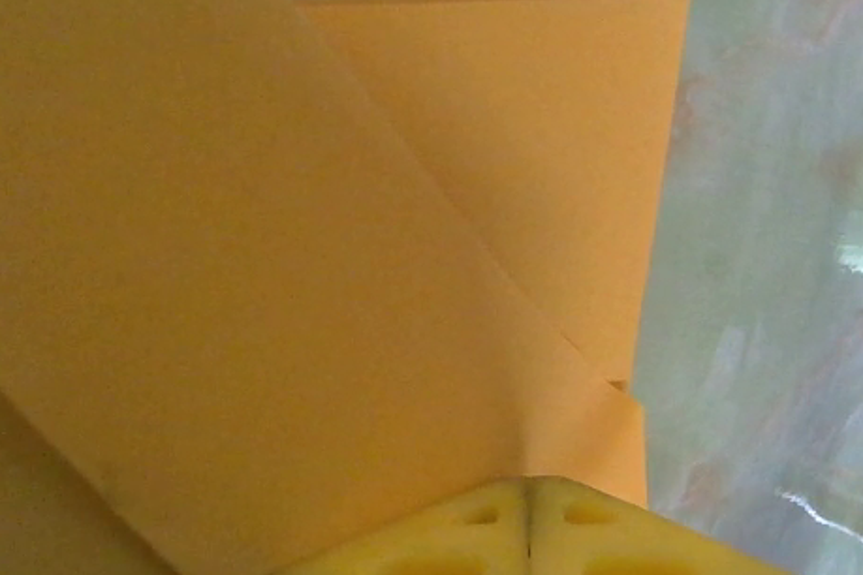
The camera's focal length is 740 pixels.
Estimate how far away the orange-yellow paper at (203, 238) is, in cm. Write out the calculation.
Real size ≈ 3.3 cm
Opposite edges: (11, 403), (369, 98)
Apparent size = √((369 − 11)² + (403 − 98)²) = 470 px
Depth = focal length × real size / apparent size = 740 × 3.3 / 470 = 5.2 cm
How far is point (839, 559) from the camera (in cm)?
30.1
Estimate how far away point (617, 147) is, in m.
0.09
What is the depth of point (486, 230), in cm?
7.4
